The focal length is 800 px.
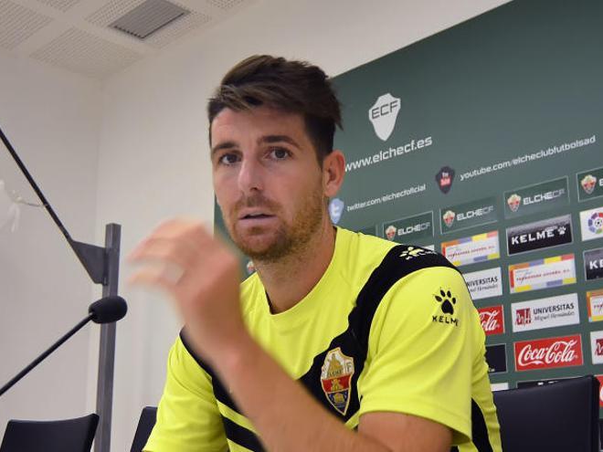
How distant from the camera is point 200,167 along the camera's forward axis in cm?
420

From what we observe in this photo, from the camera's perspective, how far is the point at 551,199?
2760 millimetres

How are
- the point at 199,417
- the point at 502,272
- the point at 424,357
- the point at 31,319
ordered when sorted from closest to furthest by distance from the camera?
the point at 424,357 < the point at 199,417 < the point at 502,272 < the point at 31,319

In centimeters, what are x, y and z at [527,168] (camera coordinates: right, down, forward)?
(80, -20, 284)

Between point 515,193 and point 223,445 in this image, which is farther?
point 515,193

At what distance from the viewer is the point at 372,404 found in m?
1.11

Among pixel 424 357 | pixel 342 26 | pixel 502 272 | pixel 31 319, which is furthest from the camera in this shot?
pixel 31 319

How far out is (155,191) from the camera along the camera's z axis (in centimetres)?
444

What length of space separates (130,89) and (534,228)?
2.86m

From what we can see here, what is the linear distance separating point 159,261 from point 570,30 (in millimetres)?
2369

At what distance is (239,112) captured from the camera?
4.65ft

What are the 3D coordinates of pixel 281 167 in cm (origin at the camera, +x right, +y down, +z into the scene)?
(-3, -10, 139)

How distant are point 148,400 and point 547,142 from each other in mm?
2388

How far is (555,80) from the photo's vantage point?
2.84 metres

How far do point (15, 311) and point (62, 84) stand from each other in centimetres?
142

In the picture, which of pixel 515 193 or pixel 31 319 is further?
pixel 31 319

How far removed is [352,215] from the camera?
11.3 ft

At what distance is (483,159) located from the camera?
299 cm

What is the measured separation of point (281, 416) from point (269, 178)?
1.64 ft

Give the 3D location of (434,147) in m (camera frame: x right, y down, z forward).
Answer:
(0.52, -0.31, 3.17)

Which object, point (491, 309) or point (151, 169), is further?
point (151, 169)

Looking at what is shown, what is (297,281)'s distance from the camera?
1.44m

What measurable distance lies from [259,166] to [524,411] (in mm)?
623
